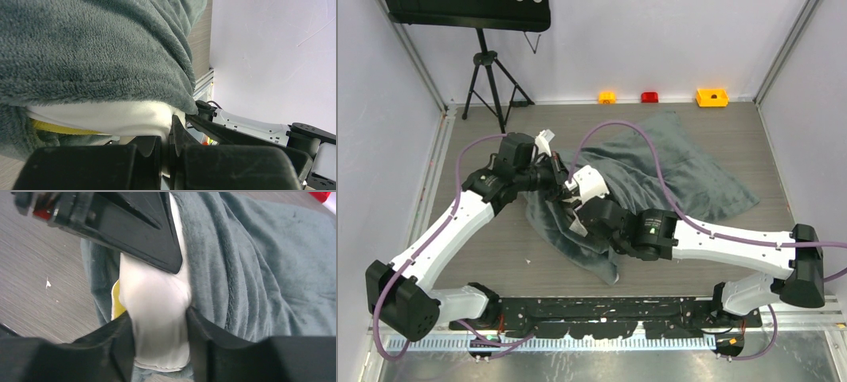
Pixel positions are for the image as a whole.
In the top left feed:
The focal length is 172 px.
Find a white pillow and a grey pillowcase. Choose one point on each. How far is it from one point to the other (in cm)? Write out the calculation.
White pillow: pixel (111, 116), depth ~ 9.5 cm
Grey pillowcase: pixel (99, 47), depth ~ 8.9 cm
Difference in the image plane ~ 3.7 cm
Depth difference = 9.5 - 8.9 = 0.6 cm
Total distance = sqrt(difference in the image plane**2 + depth difference**2) = sqrt(3.7**2 + 0.6**2) = 3.7 cm
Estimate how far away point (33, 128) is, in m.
0.093
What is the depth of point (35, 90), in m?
0.076
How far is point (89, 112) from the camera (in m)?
0.091
